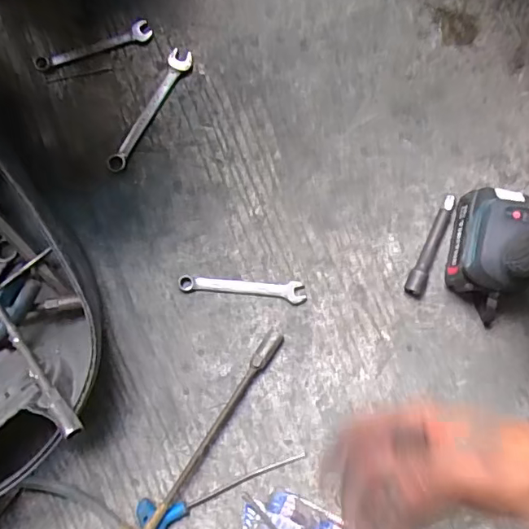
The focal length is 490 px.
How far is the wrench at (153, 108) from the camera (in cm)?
60.5
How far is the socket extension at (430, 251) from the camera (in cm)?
58.1
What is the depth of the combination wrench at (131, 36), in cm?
61.5
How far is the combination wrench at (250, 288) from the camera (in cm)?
58.9
